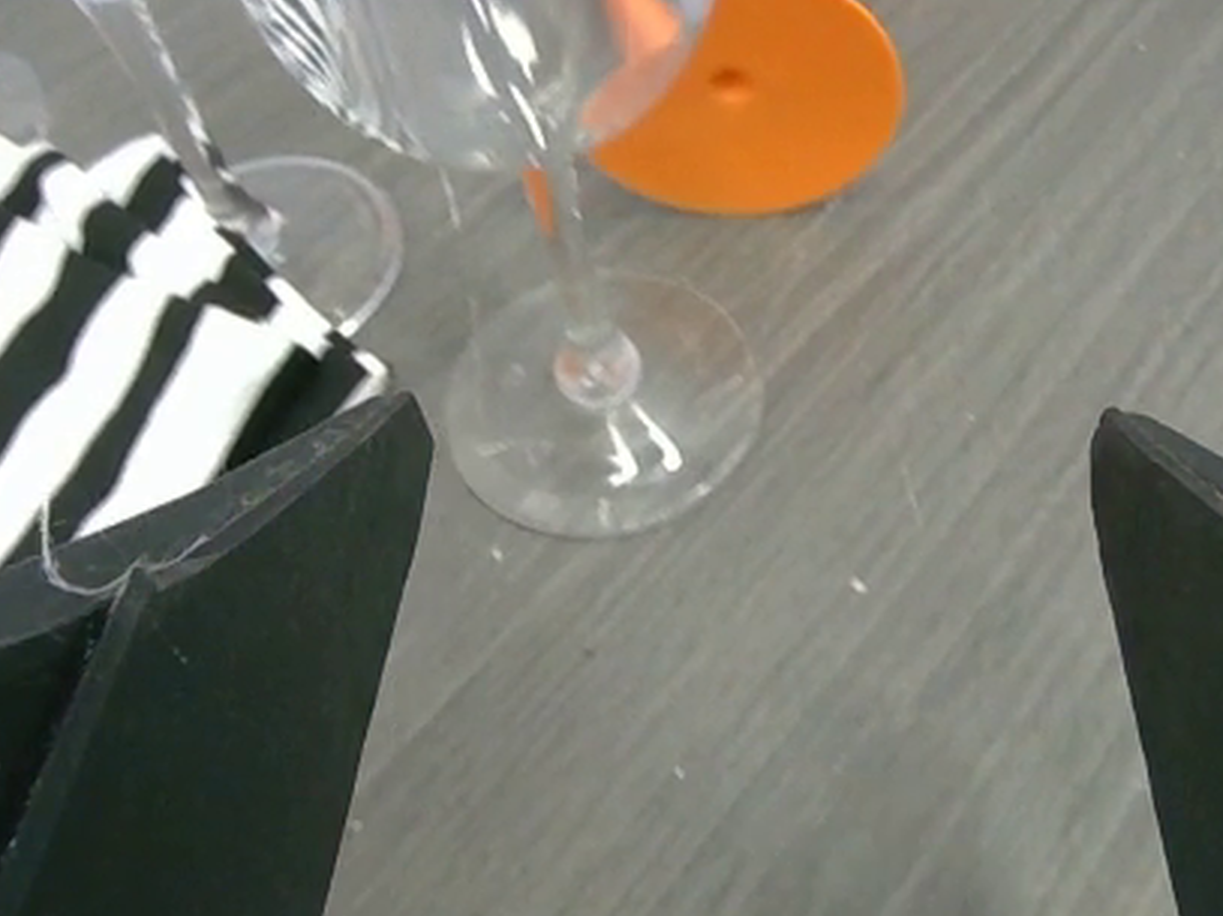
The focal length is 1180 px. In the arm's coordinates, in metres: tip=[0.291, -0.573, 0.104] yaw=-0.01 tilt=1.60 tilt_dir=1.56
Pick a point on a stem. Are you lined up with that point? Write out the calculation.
Stem: pixel (118, 7)
Spot straight below the gripper: (772, 699)
Gap right in the picture ≈ -0.123 m
Gap up in the picture ≈ 0.102 m
Picture right, in the arm's axes = (cos(yaw), sin(yaw)) = (cos(-0.01), sin(-0.01)) = (1.000, -0.010)
Picture up, in the arm's axes = (-sin(yaw), cos(yaw)) = (0.010, 1.000)
Move = gap right * picture right + gap up * picture up = -0.123 * (1.000, -0.010) + 0.102 * (0.010, 1.000) = (-0.122, 0.103) m
Target = tip + move = (0.291, -0.573) + (-0.122, 0.103) = (0.169, -0.470) m
Length of the move = sqrt((-0.122)^2 + 0.103^2) = 0.160 m
Lined up (within 0.02 m)? 0.160 >= 0.02, so no
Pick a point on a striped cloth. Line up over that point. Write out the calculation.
Striped cloth: pixel (49, 352)
Spot straight below the gripper: (772, 699)
Gap right in the picture ≈ -0.156 m
Gap up in the picture ≈ 0.070 m
Picture right, in the arm's axes = (cos(yaw), sin(yaw)) = (cos(-0.01), sin(-0.01)) = (1.000, -0.010)
Picture up, in the arm's axes = (-sin(yaw), cos(yaw)) = (0.010, 1.000)
Move = gap right * picture right + gap up * picture up = -0.156 * (1.000, -0.010) + 0.070 * (0.010, 1.000) = (-0.155, 0.072) m
Target = tip + move = (0.291, -0.573) + (-0.155, 0.072) = (0.136, -0.501) m
Length of the move = sqrt((-0.155)^2 + 0.072^2) = 0.171 m
Already lined up (within 0.02 m)? 0.171 >= 0.02, so no
